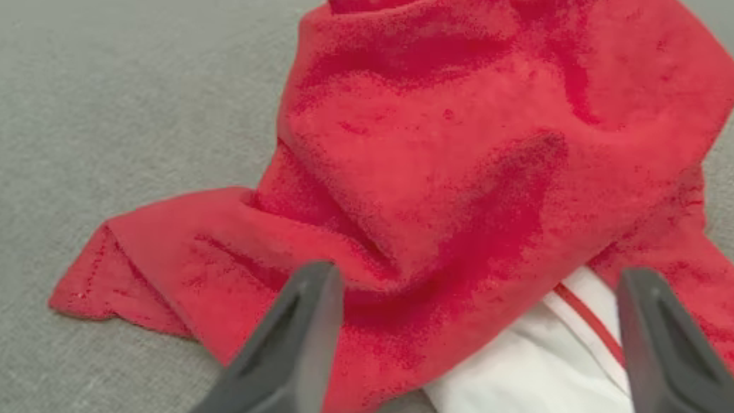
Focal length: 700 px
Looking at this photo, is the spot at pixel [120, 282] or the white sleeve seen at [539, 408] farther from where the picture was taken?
the spot at pixel [120, 282]

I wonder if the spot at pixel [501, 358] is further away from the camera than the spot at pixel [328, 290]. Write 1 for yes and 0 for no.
1

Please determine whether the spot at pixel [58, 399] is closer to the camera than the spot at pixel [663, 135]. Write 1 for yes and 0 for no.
0

